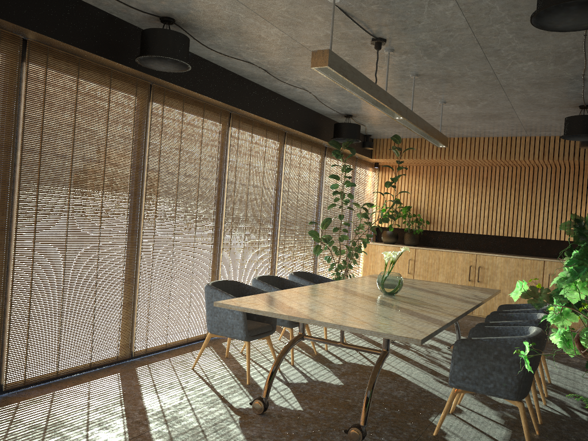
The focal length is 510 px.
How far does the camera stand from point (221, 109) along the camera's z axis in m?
6.70

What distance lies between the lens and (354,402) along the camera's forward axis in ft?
15.8

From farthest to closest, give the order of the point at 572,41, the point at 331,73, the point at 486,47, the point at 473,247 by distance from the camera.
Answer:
the point at 473,247
the point at 486,47
the point at 572,41
the point at 331,73

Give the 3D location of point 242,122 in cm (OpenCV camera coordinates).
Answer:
(-73, -137, 711)

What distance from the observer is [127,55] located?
4991mm

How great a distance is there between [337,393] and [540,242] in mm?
7127

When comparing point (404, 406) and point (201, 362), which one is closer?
point (404, 406)

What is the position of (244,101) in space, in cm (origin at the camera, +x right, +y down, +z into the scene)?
(-66, -157, 672)

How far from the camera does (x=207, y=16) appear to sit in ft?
15.4

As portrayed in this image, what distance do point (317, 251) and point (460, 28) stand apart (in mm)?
5175

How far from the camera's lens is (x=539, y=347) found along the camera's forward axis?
3972 mm

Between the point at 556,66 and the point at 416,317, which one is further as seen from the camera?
the point at 556,66

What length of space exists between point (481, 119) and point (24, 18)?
6.61m

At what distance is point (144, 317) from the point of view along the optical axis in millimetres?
5764

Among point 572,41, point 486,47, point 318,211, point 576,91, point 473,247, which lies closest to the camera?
point 572,41

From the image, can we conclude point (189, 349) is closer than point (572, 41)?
No

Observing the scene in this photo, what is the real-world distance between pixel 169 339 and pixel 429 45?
439 centimetres

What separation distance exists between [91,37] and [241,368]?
367 cm

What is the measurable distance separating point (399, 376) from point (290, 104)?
4.26 metres

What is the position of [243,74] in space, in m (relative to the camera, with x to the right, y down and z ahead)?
(-0.66, -1.88, 6.56)

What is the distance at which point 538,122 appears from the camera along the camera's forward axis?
8056 mm

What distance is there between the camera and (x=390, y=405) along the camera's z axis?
4810mm

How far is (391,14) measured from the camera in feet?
14.2
